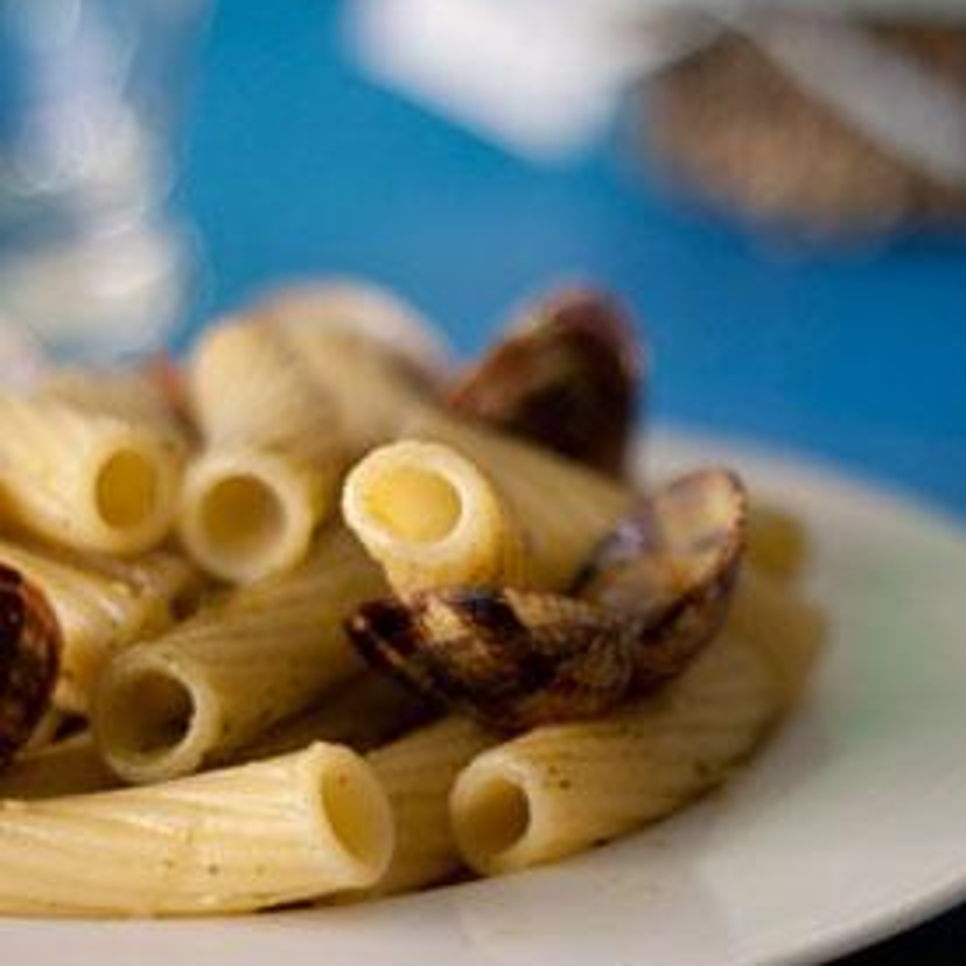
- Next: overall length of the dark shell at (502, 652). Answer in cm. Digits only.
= 3
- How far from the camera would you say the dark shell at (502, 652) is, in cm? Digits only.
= 59
